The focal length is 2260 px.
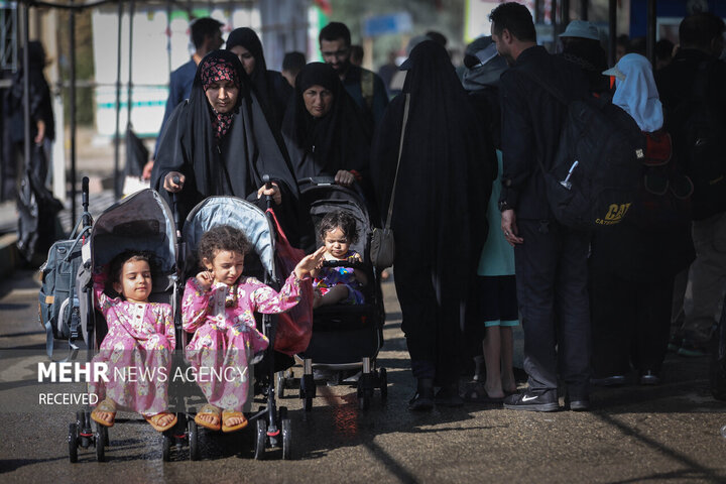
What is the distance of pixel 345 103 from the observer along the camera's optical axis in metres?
13.7

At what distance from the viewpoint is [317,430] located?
10.9m

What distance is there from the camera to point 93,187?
36.4 metres

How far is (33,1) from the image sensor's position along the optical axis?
2105 cm

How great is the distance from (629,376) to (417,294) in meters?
1.97

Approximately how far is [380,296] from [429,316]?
2.99ft

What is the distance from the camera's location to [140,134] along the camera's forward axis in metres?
31.3

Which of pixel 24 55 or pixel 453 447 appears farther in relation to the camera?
pixel 24 55

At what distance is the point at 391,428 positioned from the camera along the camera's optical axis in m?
10.9

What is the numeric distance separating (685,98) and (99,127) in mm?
19645

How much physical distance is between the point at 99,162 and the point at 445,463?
46.2 meters

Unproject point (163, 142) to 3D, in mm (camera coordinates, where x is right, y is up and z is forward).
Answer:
(-1047, 522, 11891)

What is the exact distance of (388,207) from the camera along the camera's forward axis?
11750 millimetres

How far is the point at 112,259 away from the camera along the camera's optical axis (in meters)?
10.2

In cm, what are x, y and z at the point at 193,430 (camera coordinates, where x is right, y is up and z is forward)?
(-73, -81, 970)

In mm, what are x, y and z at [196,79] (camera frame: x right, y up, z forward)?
(-872, 851, 11820)

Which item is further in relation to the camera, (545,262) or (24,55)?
(24,55)

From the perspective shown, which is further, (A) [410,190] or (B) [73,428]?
(A) [410,190]

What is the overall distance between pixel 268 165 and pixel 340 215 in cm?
49

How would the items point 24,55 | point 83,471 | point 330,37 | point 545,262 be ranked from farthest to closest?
point 24,55, point 330,37, point 545,262, point 83,471

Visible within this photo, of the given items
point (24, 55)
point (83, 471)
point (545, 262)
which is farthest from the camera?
point (24, 55)

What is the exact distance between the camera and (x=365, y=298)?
39.1 ft

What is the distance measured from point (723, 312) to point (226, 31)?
18.1 metres
